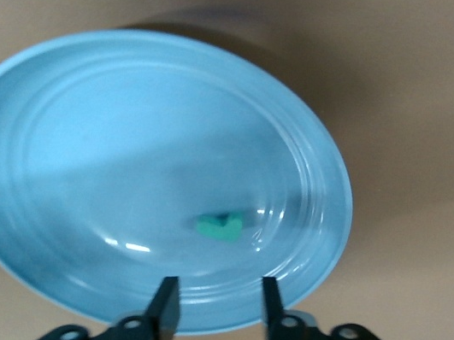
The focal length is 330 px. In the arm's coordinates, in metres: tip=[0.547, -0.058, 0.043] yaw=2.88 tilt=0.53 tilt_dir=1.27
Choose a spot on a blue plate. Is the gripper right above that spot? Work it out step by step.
Blue plate: pixel (133, 157)
Where the gripper would land: (223, 238)
Error right in the image: about -0.043 m
Error up in the image: about 0.054 m
Image right, in the arm's axes = (cos(yaw), sin(yaw)) = (cos(2.88), sin(2.88)) = (-0.966, 0.259)
Image up, in the arm's axes = (-sin(yaw), cos(yaw)) = (-0.259, -0.966)
Move = error right * image right + error up * image up = -0.043 * (-0.966, 0.259) + 0.054 * (-0.259, -0.966) = (0.028, -0.063) m
Target = tip + move = (0.547, -0.058) + (0.028, -0.063) = (0.575, -0.121) m
Length of the move = sqrt(0.028^2 + (-0.063)^2) = 0.069 m
Lined up (within 0.02 m)? 0.069 >= 0.02, so no
